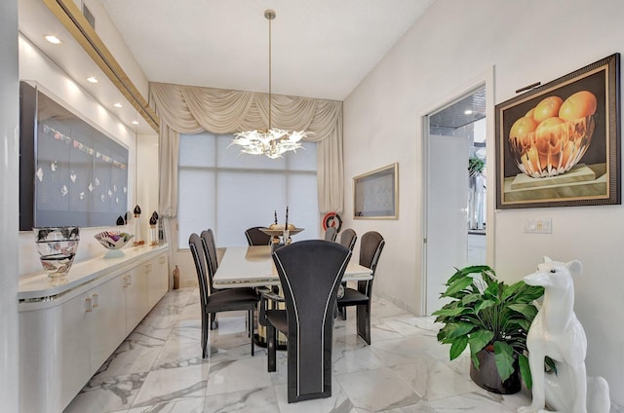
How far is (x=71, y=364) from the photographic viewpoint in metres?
1.63

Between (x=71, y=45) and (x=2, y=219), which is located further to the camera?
(x=71, y=45)

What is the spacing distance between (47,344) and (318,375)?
1.41 meters

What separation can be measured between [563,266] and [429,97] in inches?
84.9

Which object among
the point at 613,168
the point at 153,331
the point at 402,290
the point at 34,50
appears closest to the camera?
the point at 613,168

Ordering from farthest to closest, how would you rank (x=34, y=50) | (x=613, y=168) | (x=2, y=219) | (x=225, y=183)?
(x=225, y=183)
(x=34, y=50)
(x=613, y=168)
(x=2, y=219)

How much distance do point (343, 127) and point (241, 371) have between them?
4.34m

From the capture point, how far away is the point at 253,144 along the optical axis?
11.0 feet

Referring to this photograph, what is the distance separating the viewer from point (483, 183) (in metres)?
5.17

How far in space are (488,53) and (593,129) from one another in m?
1.10

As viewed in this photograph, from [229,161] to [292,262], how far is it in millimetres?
3773

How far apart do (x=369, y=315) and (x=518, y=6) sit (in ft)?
8.61

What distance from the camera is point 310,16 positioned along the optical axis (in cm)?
319

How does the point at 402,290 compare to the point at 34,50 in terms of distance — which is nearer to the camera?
the point at 34,50

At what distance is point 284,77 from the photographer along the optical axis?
452 centimetres

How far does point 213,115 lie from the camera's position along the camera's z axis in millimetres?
4773

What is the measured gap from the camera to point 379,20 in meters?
3.29

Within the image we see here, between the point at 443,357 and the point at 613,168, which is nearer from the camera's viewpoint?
the point at 613,168

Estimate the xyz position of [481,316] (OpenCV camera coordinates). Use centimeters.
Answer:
(112, 73, 197)

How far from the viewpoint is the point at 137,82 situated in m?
4.08

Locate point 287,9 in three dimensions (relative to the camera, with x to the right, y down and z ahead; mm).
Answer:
(-256, -2036, 3066)

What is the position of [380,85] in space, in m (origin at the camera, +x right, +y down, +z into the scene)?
(0.96, -1.69, 4.14)

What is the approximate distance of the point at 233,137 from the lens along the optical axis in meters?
5.03
